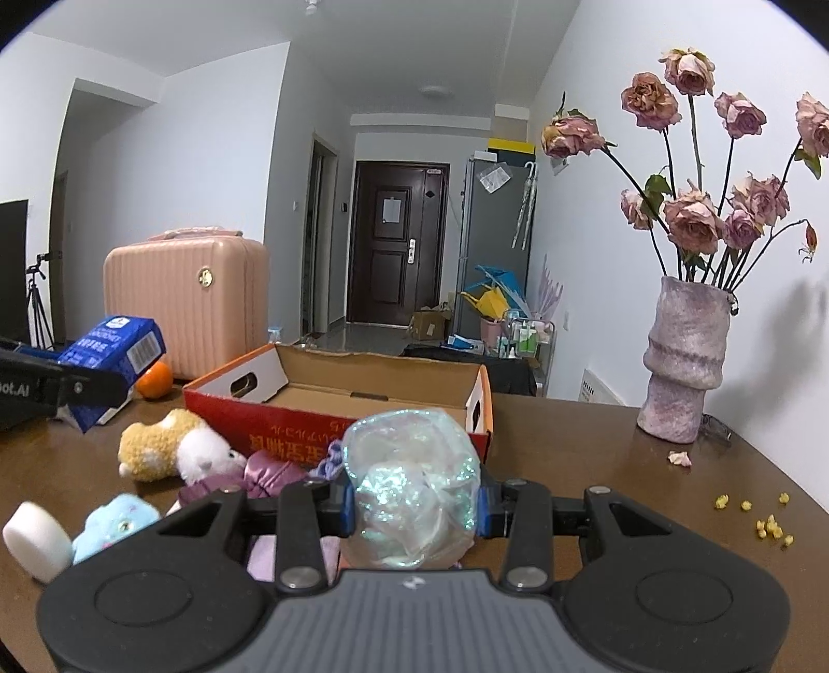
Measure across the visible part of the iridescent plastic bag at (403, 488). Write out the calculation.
True size ≈ 3.6 cm
Edge pixels: (354, 488), (477, 489)
Size in pixels = √((477 - 354)² + (489 - 488)²) = 123 px
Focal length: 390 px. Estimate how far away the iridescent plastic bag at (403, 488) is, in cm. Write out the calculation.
Distance from the camera = focal length · true size / size in pixels = 390 · 3.6 / 123 = 11.4 cm
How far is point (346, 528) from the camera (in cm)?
9.3
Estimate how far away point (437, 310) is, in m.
4.43
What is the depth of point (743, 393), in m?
0.53
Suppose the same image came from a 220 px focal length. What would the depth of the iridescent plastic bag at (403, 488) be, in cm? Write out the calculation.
Distance from the camera = focal length · true size / size in pixels = 220 · 3.6 / 123 = 6.4 cm
